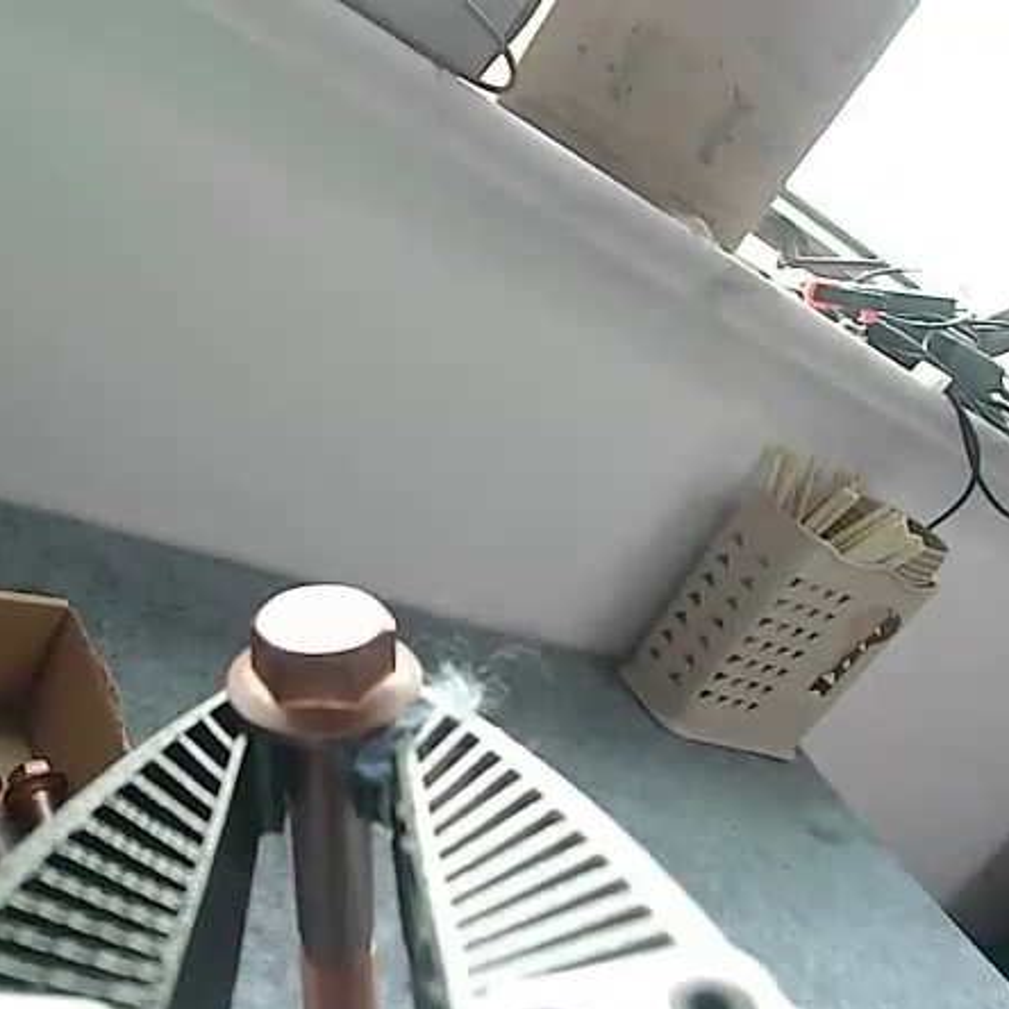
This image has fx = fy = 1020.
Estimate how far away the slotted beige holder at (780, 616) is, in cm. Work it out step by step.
True size ≈ 15.1 cm
Edges: (696, 740), (834, 551)
Size in the image = √((834 − 696)² + (740 − 551)²) = 234 px
Depth = focal length × true size ÷ size in the image = 1020 × 15.1 ÷ 234 = 65.8 cm
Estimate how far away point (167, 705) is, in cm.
42.8
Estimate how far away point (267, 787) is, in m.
0.119
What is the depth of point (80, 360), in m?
0.466
